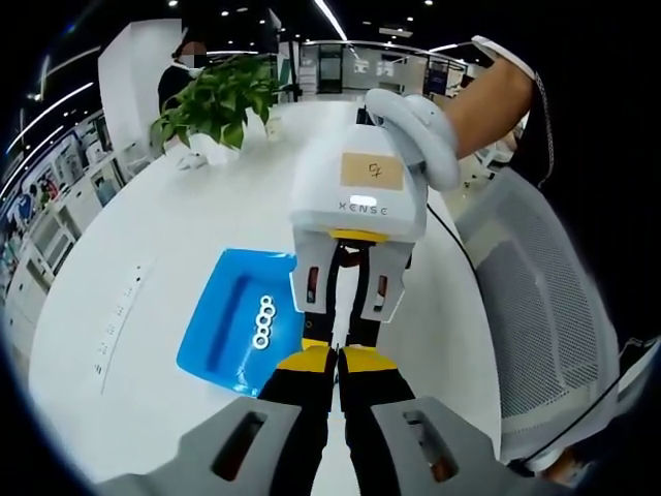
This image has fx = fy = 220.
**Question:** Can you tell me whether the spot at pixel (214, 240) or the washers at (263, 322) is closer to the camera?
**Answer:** the washers at (263, 322)

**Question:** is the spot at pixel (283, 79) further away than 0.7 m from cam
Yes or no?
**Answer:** yes

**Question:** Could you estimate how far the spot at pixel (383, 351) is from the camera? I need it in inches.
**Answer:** 9 in

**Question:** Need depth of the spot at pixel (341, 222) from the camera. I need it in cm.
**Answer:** 9 cm

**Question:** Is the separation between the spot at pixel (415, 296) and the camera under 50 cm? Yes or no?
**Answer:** yes

